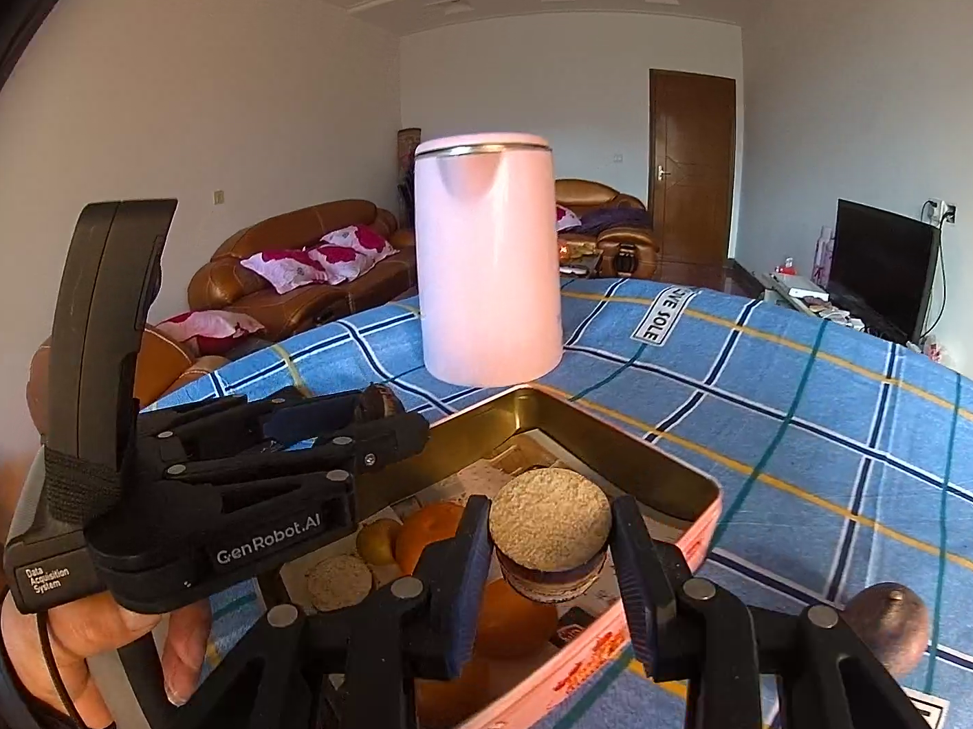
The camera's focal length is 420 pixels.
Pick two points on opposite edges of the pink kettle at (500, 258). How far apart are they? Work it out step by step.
Actual span ≈ 12.3 cm
Endpoints: (417, 263), (557, 256)
Apparent span = sqrt((557 - 417)^2 + (263 - 256)^2) = 140 px
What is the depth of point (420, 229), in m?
0.332
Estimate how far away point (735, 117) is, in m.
3.279
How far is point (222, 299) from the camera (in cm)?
171.8
